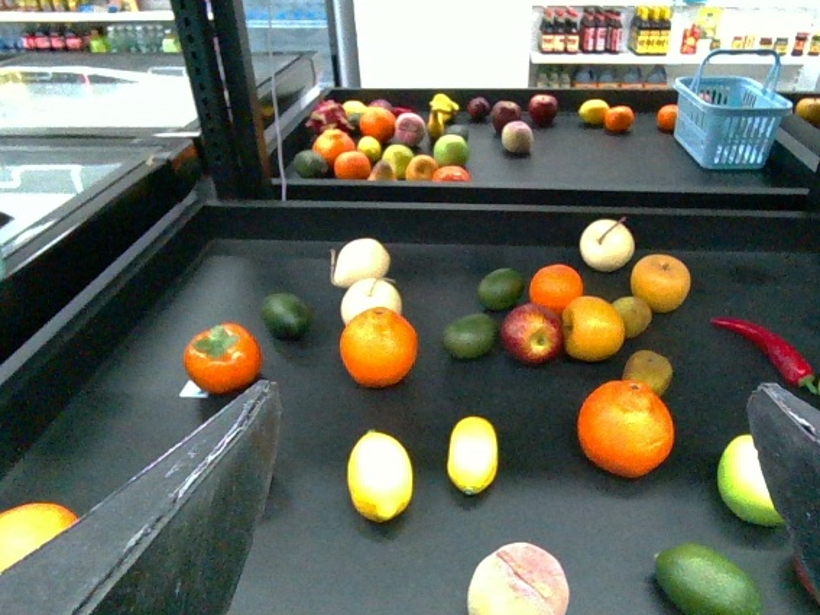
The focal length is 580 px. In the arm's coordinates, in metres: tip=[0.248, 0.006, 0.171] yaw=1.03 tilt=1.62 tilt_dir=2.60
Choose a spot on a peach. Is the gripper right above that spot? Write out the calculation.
Peach: pixel (518, 579)
Spot straight below the gripper: below the image
Offset right in the image ≈ 0.025 m
Offset up in the image ≈ 0.217 m
Image right, in the arm's axes = (cos(yaw), sin(yaw)) = (cos(1.03), sin(1.03)) = (0.515, 0.857)
Image up, in the arm's axes = (-sin(yaw), cos(yaw)) = (-0.857, 0.515)
Move = offset right × image right + offset up × image up = 0.025 × (0.515, 0.857) + 0.217 × (-0.857, 0.515) = (-0.173, 0.133) m
Goal = tip + move = (0.248, 0.006) + (-0.173, 0.133) = (0.075, 0.139) m
Length of the move = √((-0.173)² + 0.133²) = 0.218 m
Lined up (within 0.02 m)? 0.218 ≥ 0.02, so no
